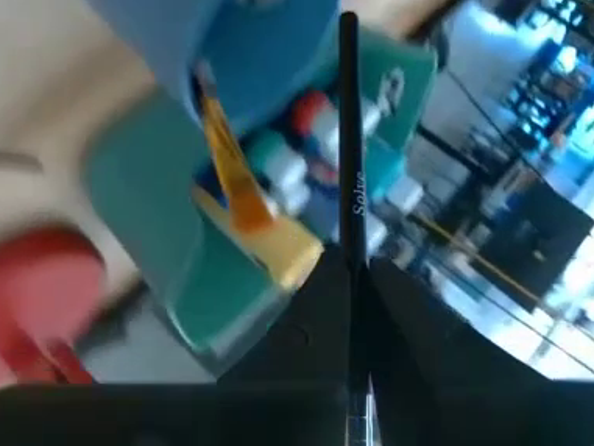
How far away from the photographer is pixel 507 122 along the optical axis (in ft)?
13.708

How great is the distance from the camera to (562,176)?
406.2 cm

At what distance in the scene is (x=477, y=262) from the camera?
8.352 feet

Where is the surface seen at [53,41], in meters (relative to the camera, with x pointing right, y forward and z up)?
(-0.128, 0.266, 0.096)

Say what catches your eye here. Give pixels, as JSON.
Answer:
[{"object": "thin dark-handled paintbrush", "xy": [351, 141]}]

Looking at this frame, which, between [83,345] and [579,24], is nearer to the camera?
[83,345]

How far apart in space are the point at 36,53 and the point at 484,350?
0.902 feet

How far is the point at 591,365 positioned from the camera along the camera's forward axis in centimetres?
387.4

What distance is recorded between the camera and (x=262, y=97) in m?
0.231

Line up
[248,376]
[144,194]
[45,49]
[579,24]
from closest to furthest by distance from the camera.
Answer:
[248,376], [45,49], [144,194], [579,24]

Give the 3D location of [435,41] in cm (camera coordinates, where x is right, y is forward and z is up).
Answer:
(18.4, 65.1, 24.0)

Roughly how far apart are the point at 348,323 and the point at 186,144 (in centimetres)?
26.3

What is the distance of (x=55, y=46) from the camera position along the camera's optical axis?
0.268m

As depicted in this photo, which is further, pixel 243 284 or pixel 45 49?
pixel 243 284

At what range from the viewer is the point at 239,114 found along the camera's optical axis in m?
0.226

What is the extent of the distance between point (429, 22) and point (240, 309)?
0.447 metres

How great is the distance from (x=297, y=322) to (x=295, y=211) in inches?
13.74

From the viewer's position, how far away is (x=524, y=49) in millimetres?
4078
